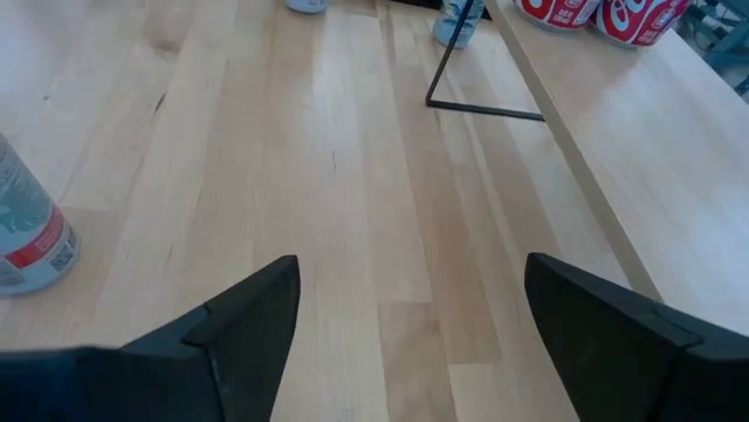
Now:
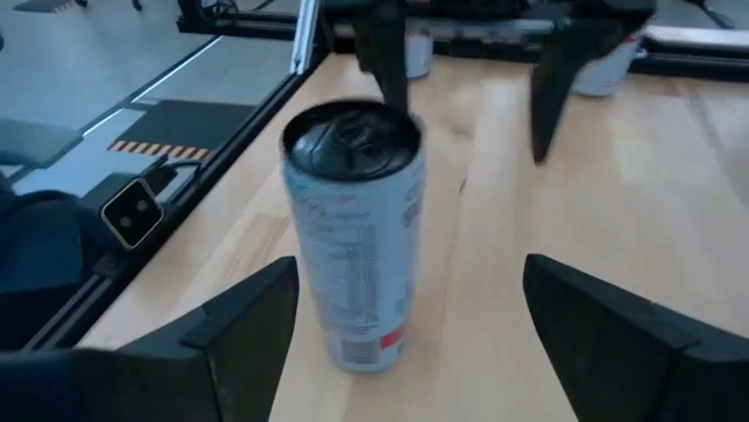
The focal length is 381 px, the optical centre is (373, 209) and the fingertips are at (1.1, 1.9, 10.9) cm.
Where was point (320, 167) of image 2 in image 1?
out of view
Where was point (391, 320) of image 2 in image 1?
[9, 238]
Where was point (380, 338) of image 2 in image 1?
[7, 256]
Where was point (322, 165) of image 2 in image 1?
out of view
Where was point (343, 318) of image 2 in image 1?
out of view
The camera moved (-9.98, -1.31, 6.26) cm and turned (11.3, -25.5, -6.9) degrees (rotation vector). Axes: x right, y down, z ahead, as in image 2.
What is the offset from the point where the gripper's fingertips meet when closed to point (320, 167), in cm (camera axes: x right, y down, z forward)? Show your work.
Match in image 1: out of view, so can't triangulate
Estimated depth ≈ 13.7 cm
Right of the camera = (x - centre x) · depth / focal length = (320 - 373) · 13.7 / 381 = -1.9 cm
Down from the camera = (y - centre y) · depth / focal length = (167 - 209) · 13.7 / 381 = -1.5 cm
Offset = (right, down, depth) - fingertips = (-1.9, -1.5, 13.7) - (1.1, 1.9, 10.9) = (-3.0, -3.4, 2.8) cm
Between the fingers? no
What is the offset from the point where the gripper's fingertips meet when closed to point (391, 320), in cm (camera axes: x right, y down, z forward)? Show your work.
Match in image 1: (9, 238)
Lens distortion: small
Without the rotation = (9, 238) rotated by (-11.3, 25.5, 6.9) degrees = (239, 274)
Disparity in x = 239 - 391 = -152 px
Pixels from centre = 239 - 373 = -134 px
Depth = (focal length · move right - pixels from centre · move ahead) / disparity = (381 · (-9.98) - (-134) · 6.26) / (-152) = (-3802.38 - (-838.84)) / (-152) = -2963.54 / (-152) = 19.5 cm
Right of the camera = (x - centre x) · depth / focal length = (391 - 373) · 19.5 / 381 = 0.9 cm
Down from the camera = (y - centre y) · depth / focal length = (320 - 209) · 19.5 / 381 = 5.7 cm
Offset = (right, down, depth) - fingertips = (0.9, 5.7, 19.5) - (1.1, 1.9, 10.9) = (-0.2, 3.8, 8.6) cm
Between the fingers? no
